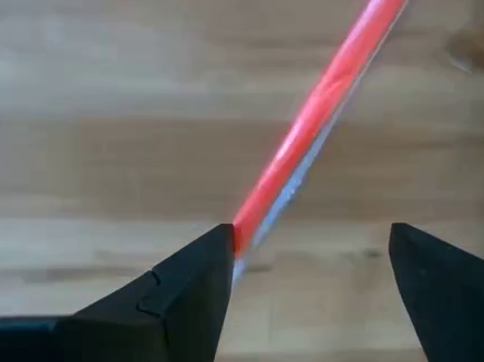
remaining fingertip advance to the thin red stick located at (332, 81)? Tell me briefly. Still 14 mm.
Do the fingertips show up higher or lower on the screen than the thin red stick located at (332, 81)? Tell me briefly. The fingertips are lower in the image.
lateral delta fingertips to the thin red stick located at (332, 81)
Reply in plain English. 4 mm to the right to line up with the thin red stick located at (332, 81).
